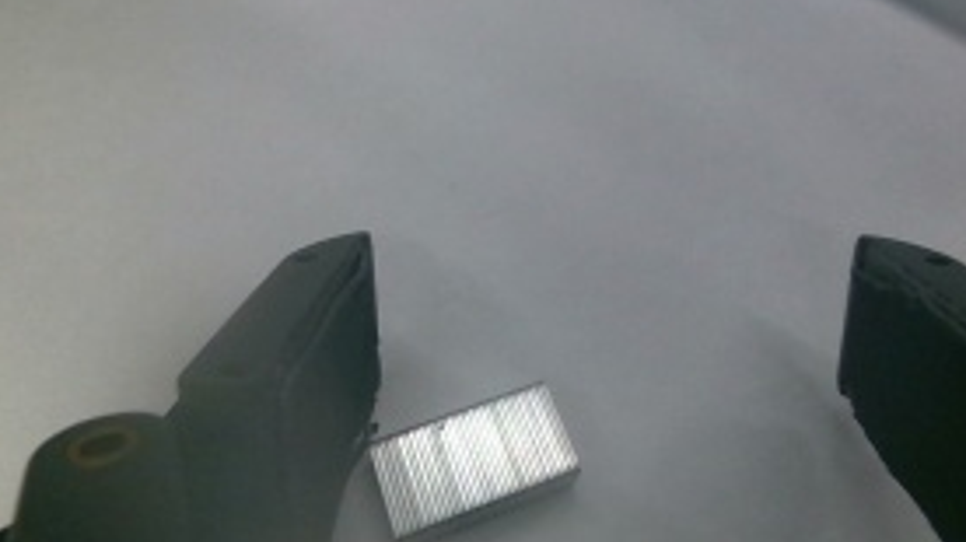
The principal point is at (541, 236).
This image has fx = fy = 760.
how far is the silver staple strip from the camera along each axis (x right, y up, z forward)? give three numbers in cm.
-0.7, -2.8, 9.7

